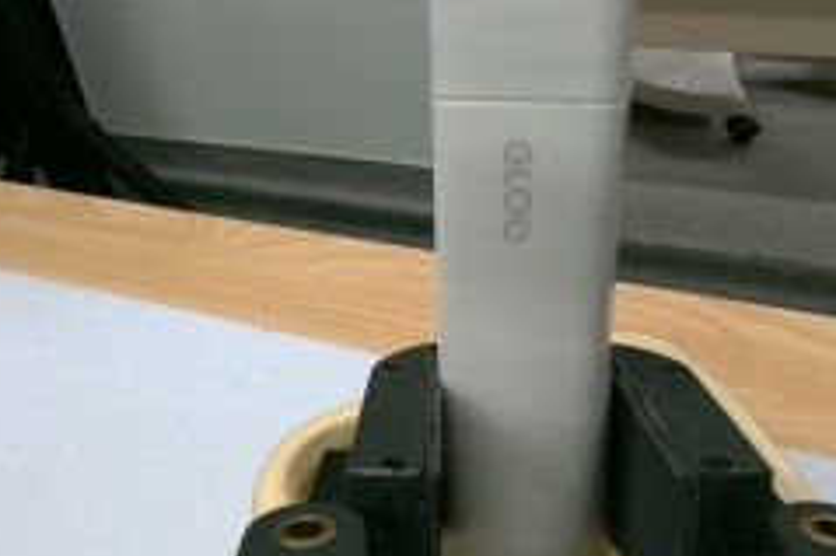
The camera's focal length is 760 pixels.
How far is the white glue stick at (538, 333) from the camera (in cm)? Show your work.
Actual span ≈ 1.9 cm
Opposite edges: (438, 333), (610, 333)
Span in the image = 610 − 438 = 172 px
Distance from the camera = focal length × actual span / span in the image = 760 × 1.9 / 172 = 8.4 cm
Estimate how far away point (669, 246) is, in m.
1.398
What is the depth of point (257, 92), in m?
1.539
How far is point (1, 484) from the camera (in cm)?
28.3
